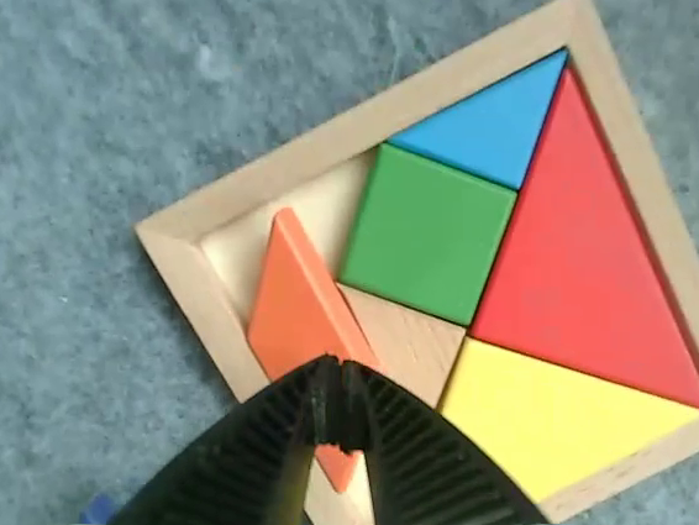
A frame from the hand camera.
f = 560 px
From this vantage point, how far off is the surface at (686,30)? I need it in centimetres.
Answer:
13.7
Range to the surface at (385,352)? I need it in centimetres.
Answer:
14.0
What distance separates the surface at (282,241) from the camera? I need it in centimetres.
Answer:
13.2
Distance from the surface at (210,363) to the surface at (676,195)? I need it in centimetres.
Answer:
13.0
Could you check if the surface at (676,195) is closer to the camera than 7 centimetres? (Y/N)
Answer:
N
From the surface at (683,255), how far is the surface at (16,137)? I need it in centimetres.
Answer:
16.6
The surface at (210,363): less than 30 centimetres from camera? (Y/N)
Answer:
Y
